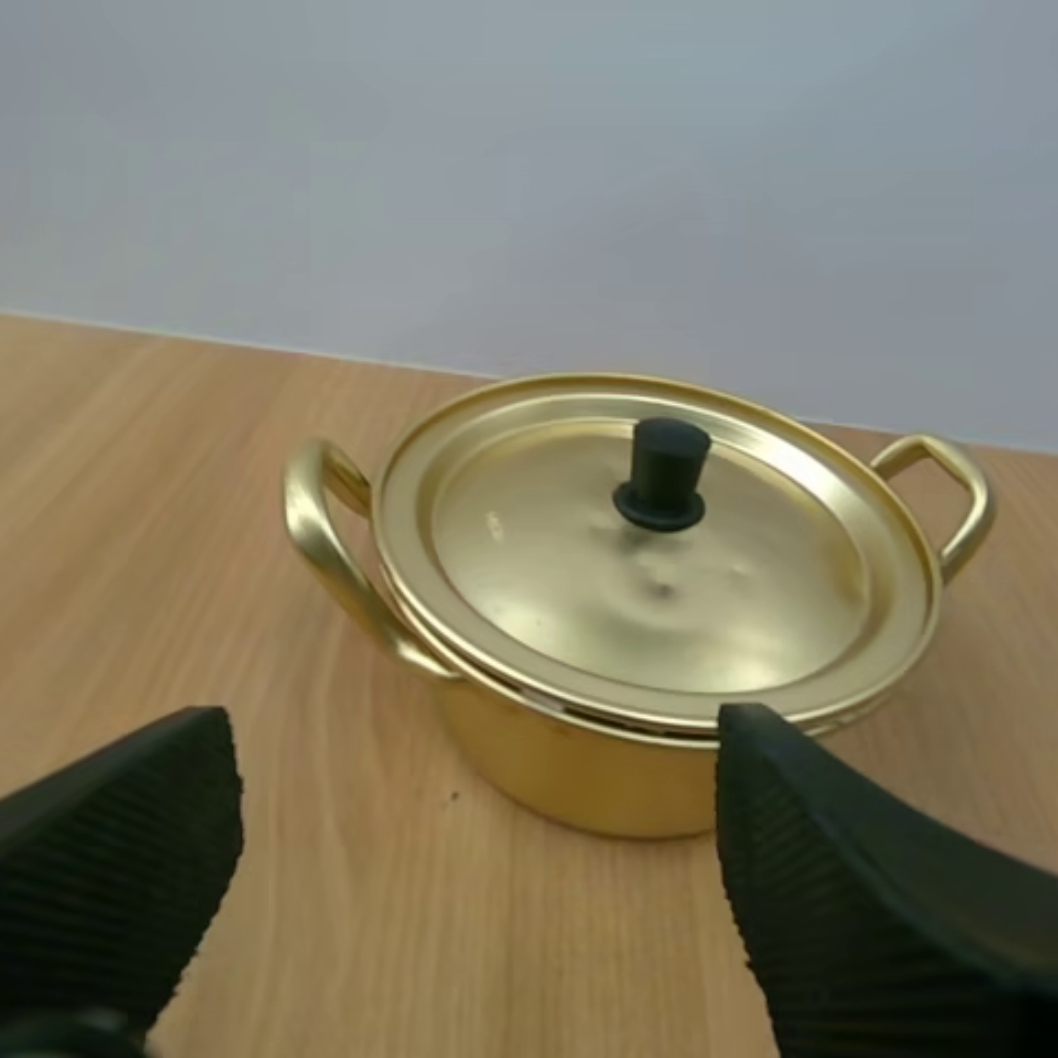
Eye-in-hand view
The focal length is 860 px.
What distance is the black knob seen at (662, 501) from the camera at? Approximately 24.4 cm.
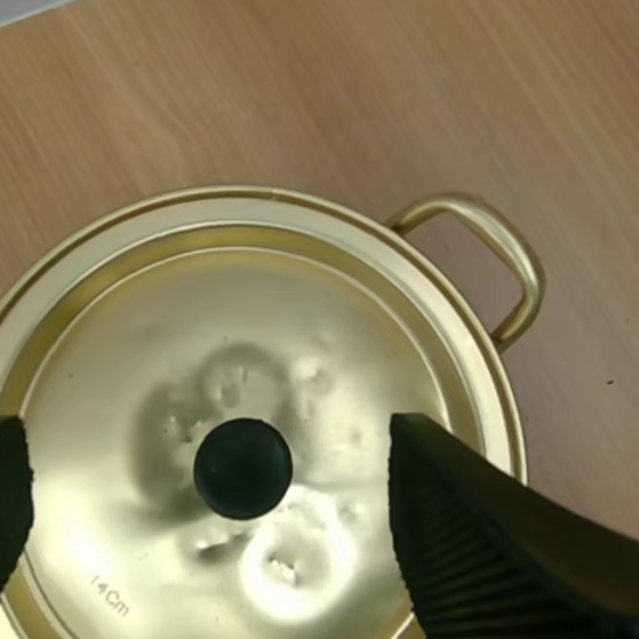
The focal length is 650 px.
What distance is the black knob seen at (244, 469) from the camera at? Approximately 16.0 cm.
